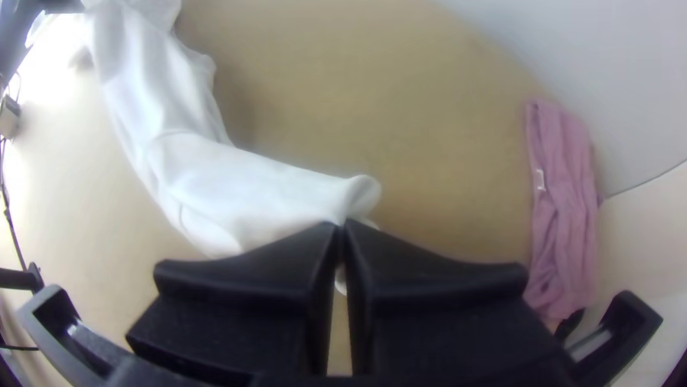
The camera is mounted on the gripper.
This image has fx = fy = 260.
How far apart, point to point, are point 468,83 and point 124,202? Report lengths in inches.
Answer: I'd say 17.1 in.
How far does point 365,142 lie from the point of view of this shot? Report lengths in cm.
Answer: 25.5 cm or so.
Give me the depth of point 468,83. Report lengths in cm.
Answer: That's 29.3 cm.
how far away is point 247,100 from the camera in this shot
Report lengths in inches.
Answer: I'd estimate 9.8 in.
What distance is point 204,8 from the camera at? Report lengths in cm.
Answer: Approximately 27.0 cm.
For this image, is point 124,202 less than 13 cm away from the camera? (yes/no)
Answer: No.
